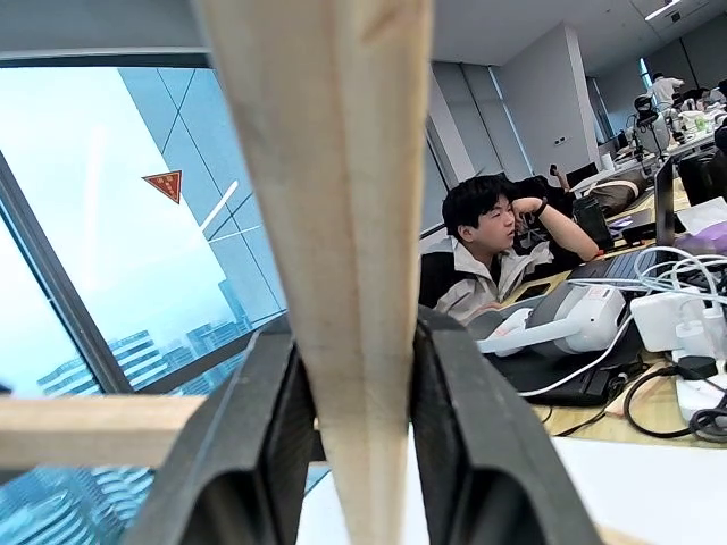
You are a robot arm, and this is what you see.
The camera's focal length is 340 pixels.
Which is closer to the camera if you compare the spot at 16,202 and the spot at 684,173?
spot at 684,173
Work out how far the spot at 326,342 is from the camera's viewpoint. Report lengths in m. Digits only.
0.067
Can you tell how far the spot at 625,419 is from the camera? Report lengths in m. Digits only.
0.446
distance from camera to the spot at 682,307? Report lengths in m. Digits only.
0.459
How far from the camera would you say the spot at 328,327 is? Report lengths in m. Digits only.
0.065
